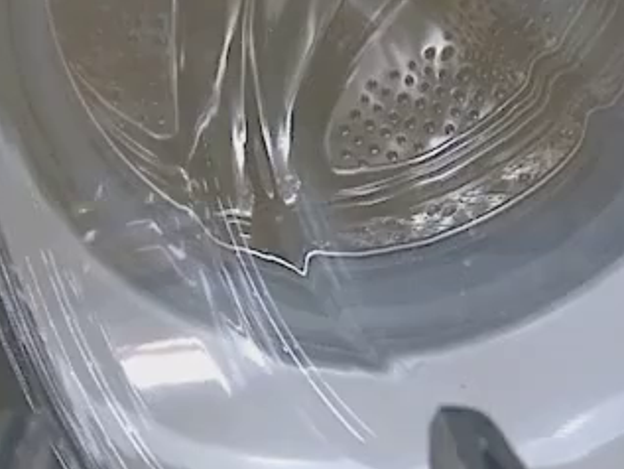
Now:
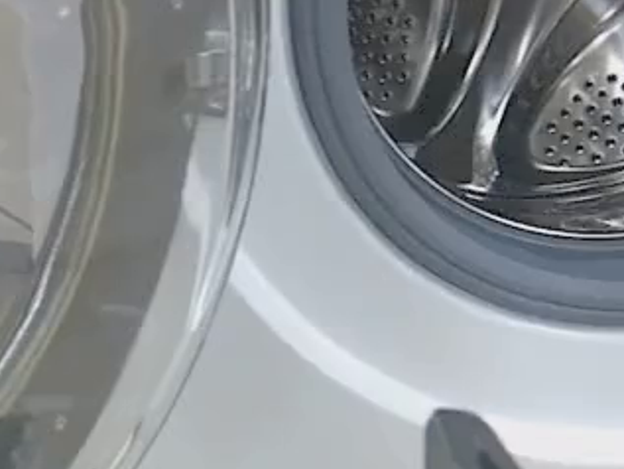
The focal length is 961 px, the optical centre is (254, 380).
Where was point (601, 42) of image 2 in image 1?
[378, 38]
